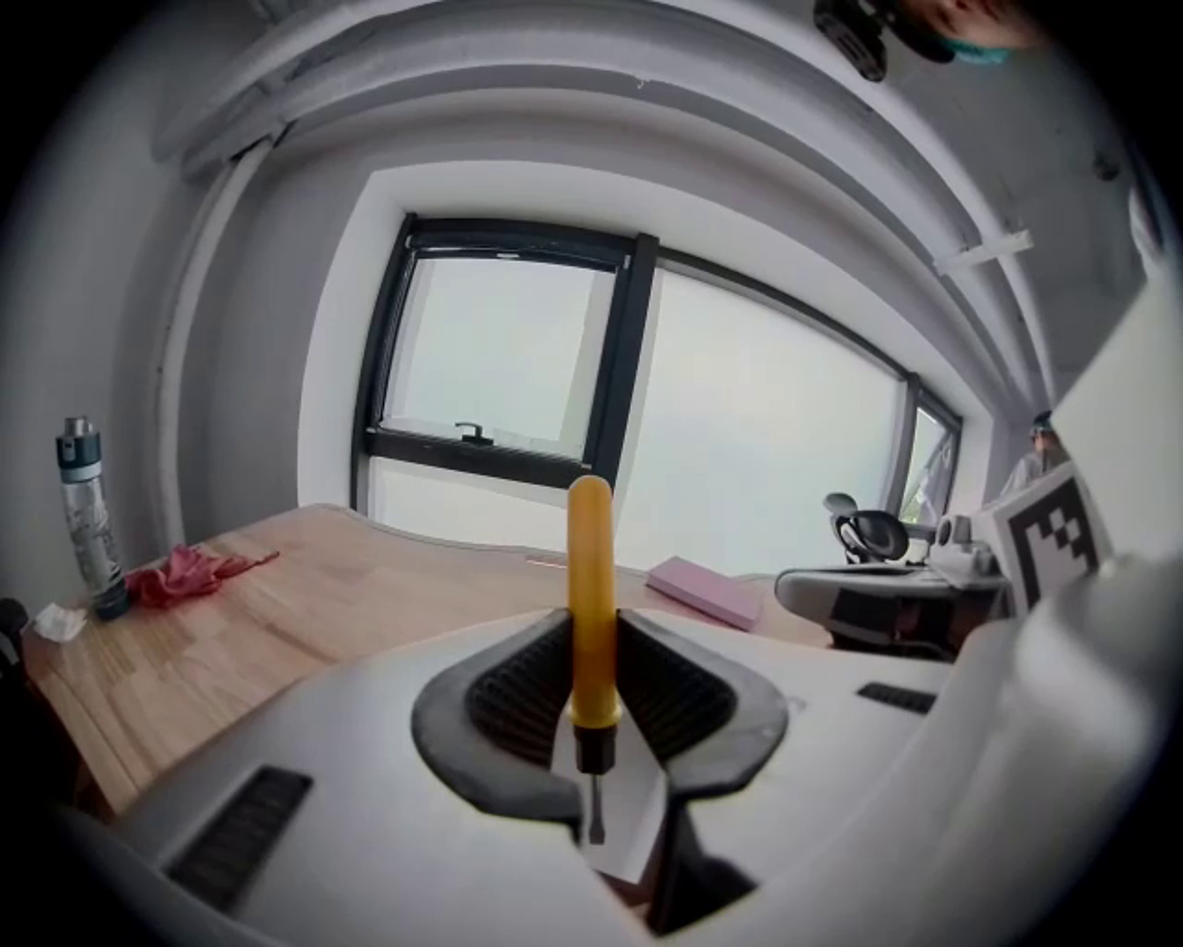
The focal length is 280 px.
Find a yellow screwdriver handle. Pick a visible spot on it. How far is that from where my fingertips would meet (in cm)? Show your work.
Where the fingertips would meet: pixel (609, 602), depth ≈ 11.0 cm
Yellow screwdriver handle: pixel (588, 498), depth ≈ 11.1 cm
Ahead = object depth - fingertip depth = 11.1 - 11.0 = 0.1 cm
Right of the fingertips ≈ -0.8 cm
Down from the fingertips ≈ -4.4 cm
Straight-line distance = √(ahead² + right² + down²) = √(0.1² + (-0.8)² + (-4.4)²) = 4.5 cm
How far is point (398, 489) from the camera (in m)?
0.965
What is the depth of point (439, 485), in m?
0.974
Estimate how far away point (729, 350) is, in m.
0.996
